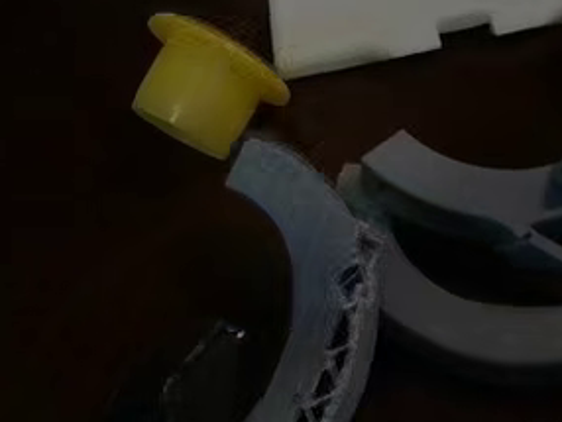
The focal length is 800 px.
**Question:** I need to know: is the surface at x=470, y=348 over 140 mm from the camera?
**Answer:** No.

**Question:** the surface at x=152, y=371 or the surface at x=405, y=309 nearer to camera
**Answer:** The surface at x=152, y=371.

**Question:** Need depth of the surface at x=551, y=169 from the camera.
**Answer:** Approximately 129 mm.

**Question:** Depth estimate for the surface at x=545, y=73, please.
**Answer:** Approximately 161 mm.

**Question:** distance the surface at x=152, y=371 and the surface at x=545, y=73
**Answer:** Approximately 109 mm.

